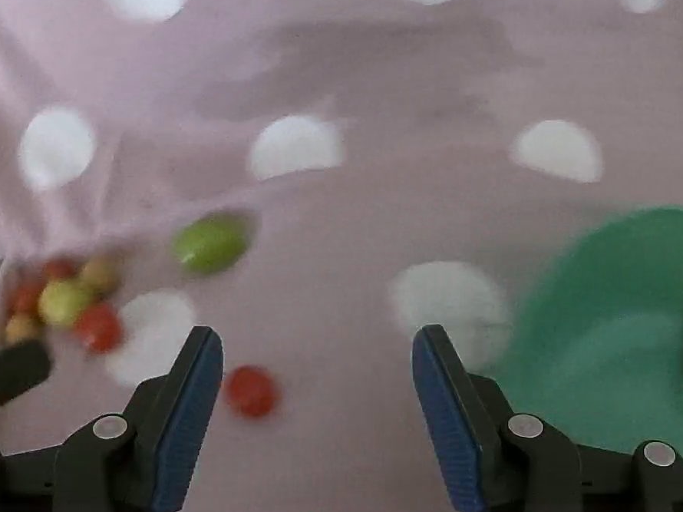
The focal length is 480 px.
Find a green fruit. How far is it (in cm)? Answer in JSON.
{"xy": [215, 243], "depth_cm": 30.1}
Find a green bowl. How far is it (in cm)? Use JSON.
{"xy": [598, 358], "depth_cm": 21.3}
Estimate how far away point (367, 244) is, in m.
0.271
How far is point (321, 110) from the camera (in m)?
0.358
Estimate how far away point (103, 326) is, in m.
0.271
